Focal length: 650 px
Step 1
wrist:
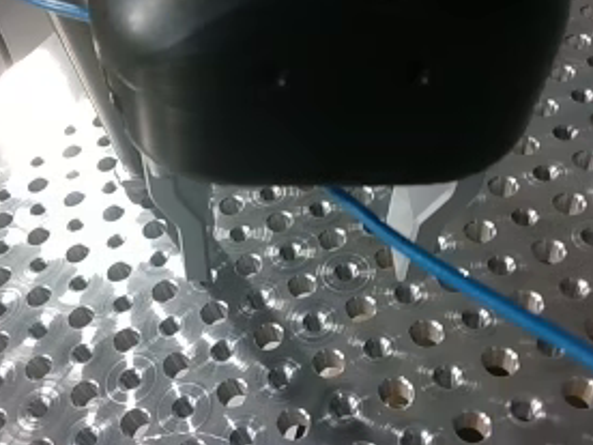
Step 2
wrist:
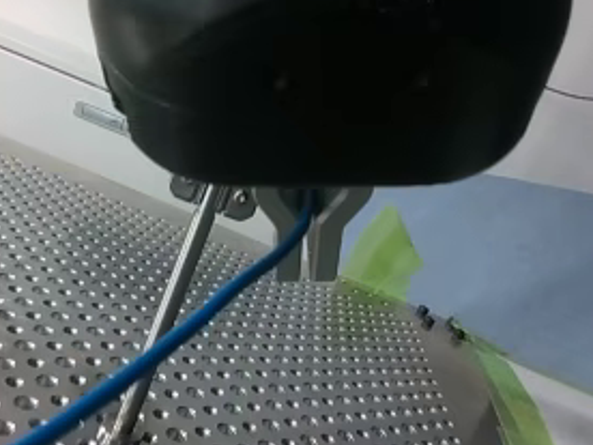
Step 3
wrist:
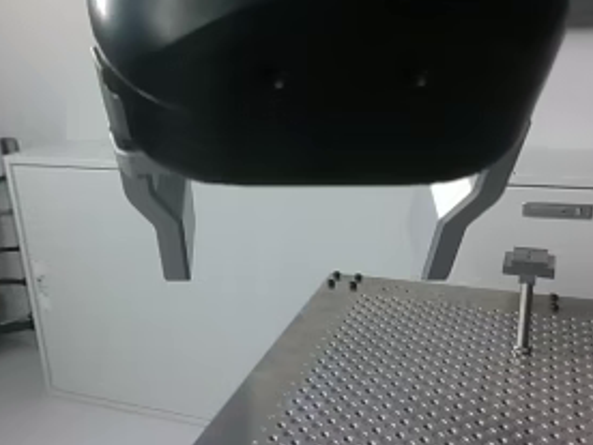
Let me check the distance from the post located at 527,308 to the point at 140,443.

around 50.1 inches

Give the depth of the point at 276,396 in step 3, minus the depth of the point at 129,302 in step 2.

9.2 inches

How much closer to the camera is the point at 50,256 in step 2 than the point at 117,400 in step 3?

54.8 inches

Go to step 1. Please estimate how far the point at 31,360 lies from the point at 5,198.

around 3.2 inches

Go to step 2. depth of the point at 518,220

around 39.6 inches

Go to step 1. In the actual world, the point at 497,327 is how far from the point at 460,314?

around 0.4 inches

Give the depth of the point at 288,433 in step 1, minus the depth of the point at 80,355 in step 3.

-63.2 inches

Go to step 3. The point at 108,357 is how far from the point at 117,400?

around 5.3 inches

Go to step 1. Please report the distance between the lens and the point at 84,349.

around 7.8 inches

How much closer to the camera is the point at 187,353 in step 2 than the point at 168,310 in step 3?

50.5 inches

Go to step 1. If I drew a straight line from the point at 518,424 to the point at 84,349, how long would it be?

around 5.0 inches

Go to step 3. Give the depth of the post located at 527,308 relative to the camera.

around 26.7 inches

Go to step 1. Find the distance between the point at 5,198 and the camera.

around 9.9 inches

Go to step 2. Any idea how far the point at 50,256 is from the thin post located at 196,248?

around 8.0 inches

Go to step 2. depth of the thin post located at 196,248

around 9.2 inches

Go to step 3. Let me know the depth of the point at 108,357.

around 69.1 inches

